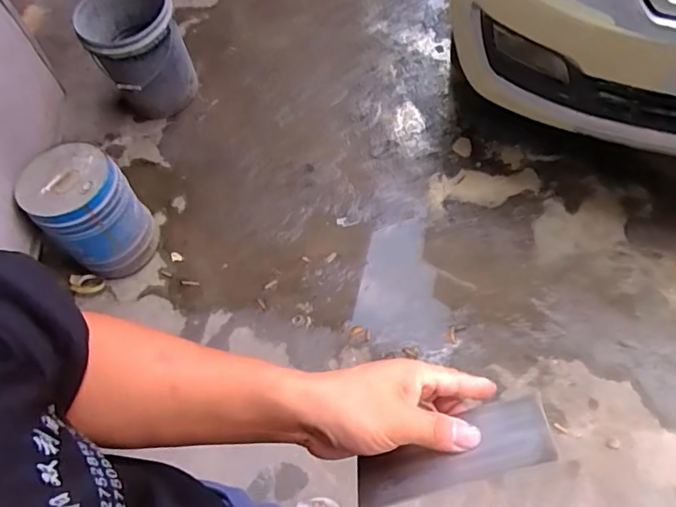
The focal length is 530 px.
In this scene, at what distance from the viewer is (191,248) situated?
183.7cm

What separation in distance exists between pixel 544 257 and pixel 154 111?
154.9 centimetres

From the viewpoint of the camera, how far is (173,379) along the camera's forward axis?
0.364m

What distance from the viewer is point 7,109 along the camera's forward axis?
1514 mm

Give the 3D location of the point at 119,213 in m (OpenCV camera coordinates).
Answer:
(-0.634, -0.117, 1.529)

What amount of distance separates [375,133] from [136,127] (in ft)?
3.066

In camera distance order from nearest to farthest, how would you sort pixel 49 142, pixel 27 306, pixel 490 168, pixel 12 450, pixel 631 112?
pixel 12 450 < pixel 27 306 < pixel 631 112 < pixel 49 142 < pixel 490 168

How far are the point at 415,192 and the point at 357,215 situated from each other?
0.220 meters

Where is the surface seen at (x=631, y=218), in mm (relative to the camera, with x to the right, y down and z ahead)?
(969, -115, 1737)

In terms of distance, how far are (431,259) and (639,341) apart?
660mm

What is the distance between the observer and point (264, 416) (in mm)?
353

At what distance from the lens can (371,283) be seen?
1.734 meters

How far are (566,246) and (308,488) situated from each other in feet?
3.571

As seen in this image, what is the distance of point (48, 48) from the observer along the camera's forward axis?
2.100 metres

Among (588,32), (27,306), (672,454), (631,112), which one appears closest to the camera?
(27,306)

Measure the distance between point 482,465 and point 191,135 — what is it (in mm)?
1878

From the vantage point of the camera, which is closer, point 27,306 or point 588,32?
point 27,306

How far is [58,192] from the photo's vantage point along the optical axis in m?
1.470

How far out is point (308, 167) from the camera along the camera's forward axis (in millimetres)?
1927

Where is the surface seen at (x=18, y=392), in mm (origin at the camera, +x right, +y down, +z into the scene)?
(-163, 71, 268)

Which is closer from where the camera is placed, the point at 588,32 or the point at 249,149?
the point at 588,32

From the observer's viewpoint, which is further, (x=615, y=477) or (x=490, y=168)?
(x=490, y=168)

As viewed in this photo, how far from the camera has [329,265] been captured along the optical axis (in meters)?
1.740
